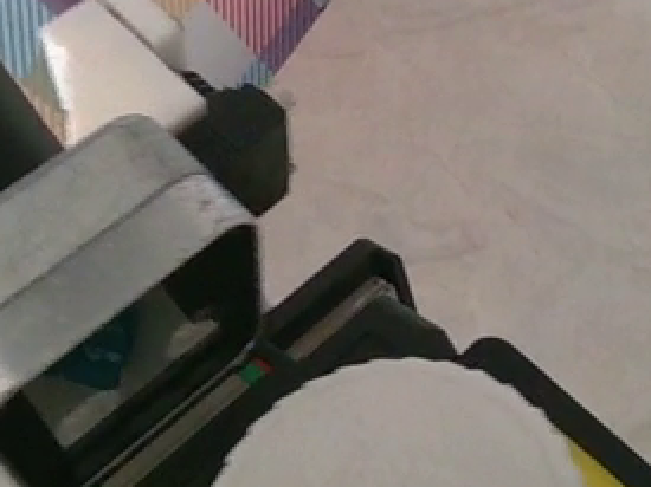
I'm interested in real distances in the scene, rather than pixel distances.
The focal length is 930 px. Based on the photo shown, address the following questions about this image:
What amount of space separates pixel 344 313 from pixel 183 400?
3.8 centimetres

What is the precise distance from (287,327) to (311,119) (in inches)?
23.81

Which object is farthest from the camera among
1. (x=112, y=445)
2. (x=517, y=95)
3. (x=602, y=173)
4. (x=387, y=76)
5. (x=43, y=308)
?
(x=387, y=76)

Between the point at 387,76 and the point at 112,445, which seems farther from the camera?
the point at 387,76

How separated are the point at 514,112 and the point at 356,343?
1.623ft

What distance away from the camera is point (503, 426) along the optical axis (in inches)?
3.56

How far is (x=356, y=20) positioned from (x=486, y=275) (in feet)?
1.118

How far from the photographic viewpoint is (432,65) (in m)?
0.729

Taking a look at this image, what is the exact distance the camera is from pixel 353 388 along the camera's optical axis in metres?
0.096

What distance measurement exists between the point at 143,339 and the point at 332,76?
2.147 ft

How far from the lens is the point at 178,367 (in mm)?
172

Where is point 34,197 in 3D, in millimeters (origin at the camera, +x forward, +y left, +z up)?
(133, 42, 7)

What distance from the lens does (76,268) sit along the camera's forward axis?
12.7 centimetres

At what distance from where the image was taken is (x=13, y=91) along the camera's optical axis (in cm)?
19.1

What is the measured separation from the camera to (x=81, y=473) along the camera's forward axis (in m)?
0.163

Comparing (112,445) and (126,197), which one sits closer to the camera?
(126,197)

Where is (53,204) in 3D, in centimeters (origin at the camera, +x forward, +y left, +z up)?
(13.2, 3.9, 0.6)

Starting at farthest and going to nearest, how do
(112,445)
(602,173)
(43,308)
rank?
(602,173)
(112,445)
(43,308)

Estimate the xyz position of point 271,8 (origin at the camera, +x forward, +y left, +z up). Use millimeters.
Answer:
(919, 55, 236)

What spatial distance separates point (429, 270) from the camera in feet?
2.003

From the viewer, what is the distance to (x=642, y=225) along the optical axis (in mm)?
535

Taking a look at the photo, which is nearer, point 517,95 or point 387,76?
point 517,95

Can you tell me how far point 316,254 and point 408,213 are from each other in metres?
0.080
